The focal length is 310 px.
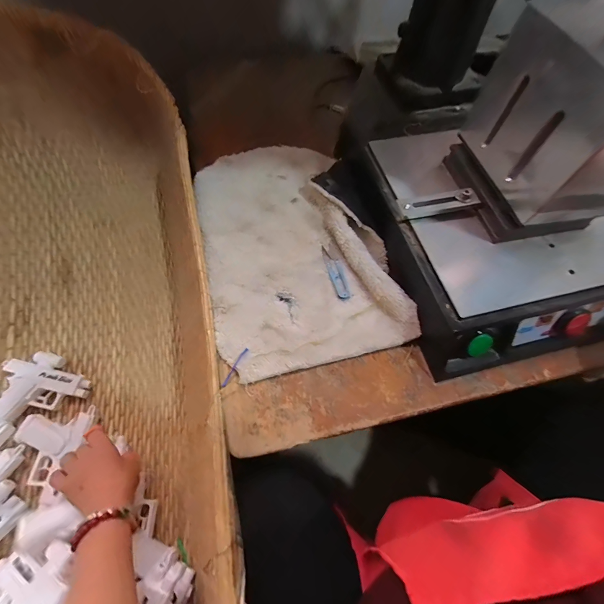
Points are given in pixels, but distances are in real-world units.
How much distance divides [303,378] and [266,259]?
19.7cm

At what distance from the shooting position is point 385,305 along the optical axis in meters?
0.441

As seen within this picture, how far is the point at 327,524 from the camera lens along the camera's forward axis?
0.395 meters

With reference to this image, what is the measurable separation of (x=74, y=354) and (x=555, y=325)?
79.8 cm

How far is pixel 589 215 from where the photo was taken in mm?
395

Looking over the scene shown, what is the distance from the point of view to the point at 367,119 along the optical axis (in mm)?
578

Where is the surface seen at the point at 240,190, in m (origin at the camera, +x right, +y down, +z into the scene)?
(-0.111, -0.201, 0.552)

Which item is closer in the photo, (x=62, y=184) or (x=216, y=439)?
(x=216, y=439)

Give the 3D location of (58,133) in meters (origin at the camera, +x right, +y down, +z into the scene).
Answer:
(-0.517, -0.358, 0.650)

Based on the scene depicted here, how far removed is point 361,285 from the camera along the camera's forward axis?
0.470 m

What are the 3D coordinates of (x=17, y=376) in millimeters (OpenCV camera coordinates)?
(-491, 128, 528)

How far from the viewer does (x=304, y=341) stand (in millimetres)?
426

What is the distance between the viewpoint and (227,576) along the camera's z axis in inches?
12.45

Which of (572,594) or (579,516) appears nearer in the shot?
(572,594)

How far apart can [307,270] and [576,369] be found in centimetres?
41.2

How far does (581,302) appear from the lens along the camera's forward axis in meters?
0.401

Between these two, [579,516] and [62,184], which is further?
[62,184]

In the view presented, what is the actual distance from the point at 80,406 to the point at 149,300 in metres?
0.220

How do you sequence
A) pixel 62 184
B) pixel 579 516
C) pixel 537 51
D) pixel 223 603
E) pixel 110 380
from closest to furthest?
pixel 579 516, pixel 223 603, pixel 537 51, pixel 110 380, pixel 62 184

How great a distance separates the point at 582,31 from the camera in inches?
14.80

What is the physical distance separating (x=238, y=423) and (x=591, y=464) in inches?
26.26

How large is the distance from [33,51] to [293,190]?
1.741 ft

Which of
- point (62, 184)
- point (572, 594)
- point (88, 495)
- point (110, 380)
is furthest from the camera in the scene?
point (62, 184)
